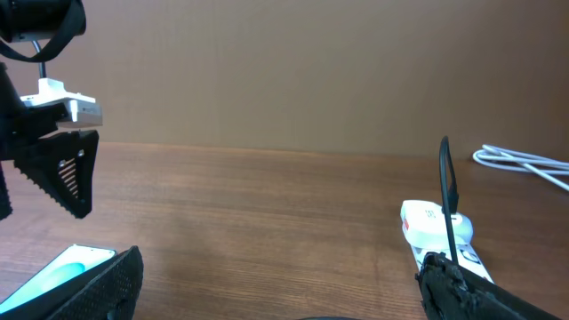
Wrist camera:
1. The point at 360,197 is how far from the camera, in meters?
About 0.473m from the camera.
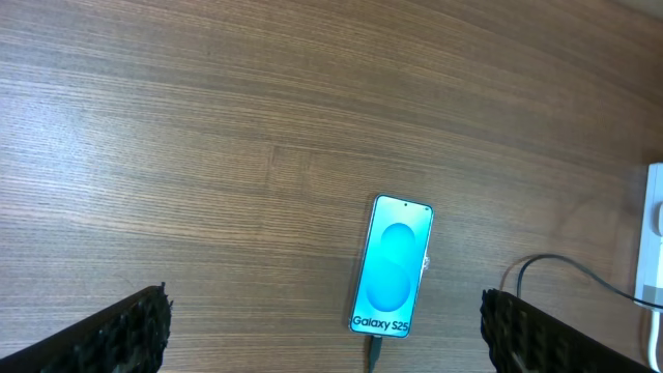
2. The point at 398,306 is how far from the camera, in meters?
About 0.358m from the camera.
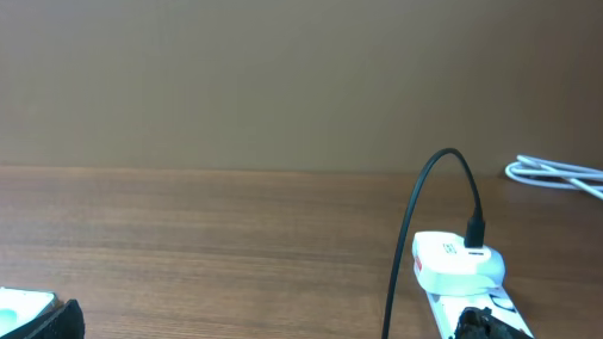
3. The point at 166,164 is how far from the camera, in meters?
About 0.647m from the camera.
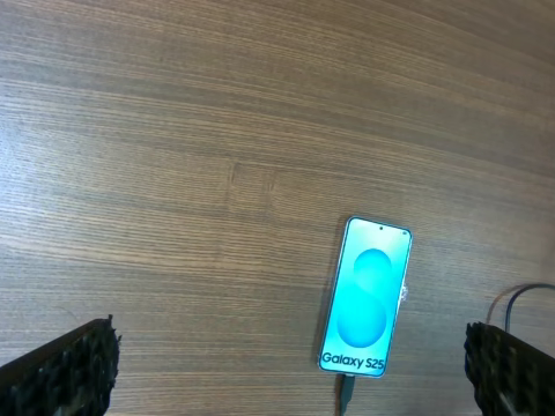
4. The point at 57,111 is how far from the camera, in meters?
About 0.305m from the camera.
